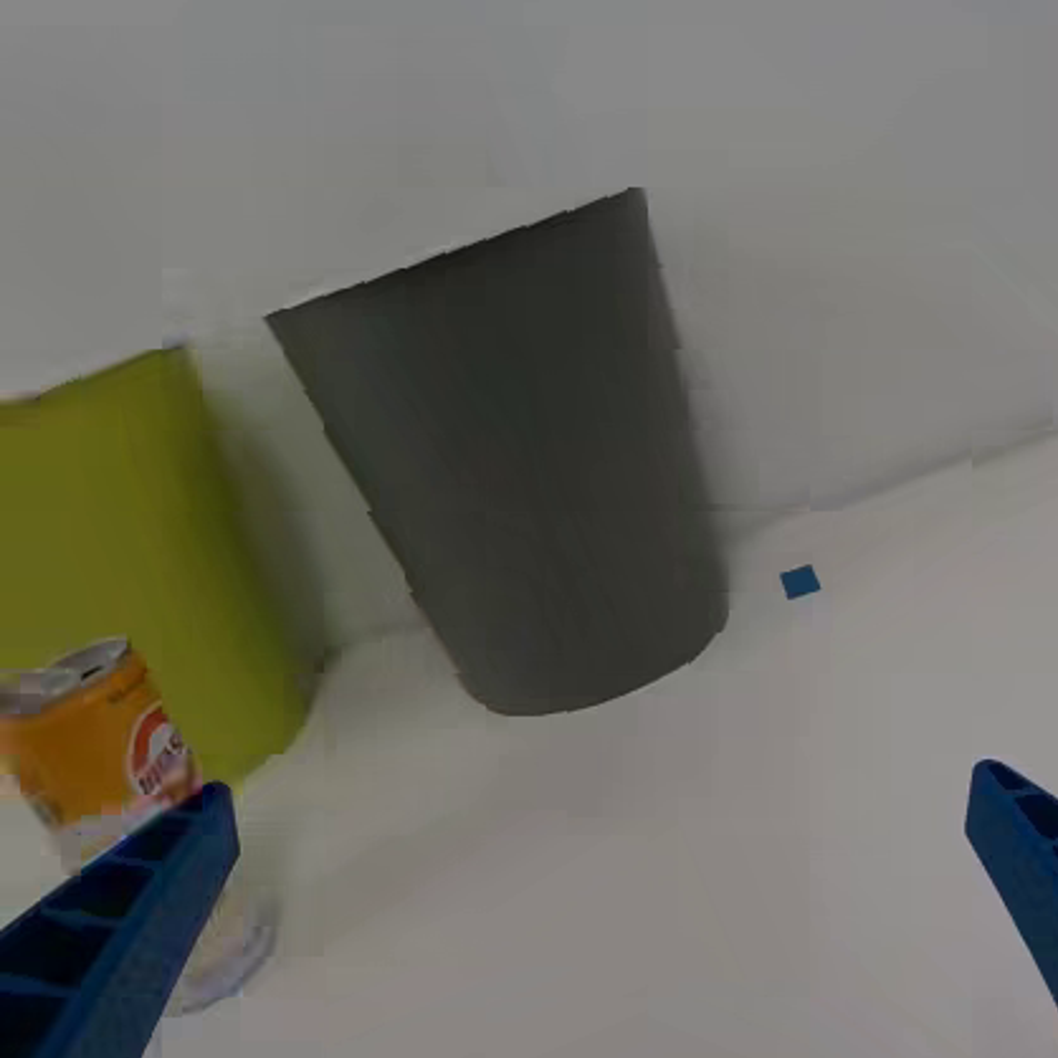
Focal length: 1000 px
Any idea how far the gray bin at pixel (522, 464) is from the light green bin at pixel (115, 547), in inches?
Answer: 8.3
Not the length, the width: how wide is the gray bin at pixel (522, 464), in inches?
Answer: 6.5
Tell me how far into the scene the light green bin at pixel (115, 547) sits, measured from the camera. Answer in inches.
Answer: 19.0
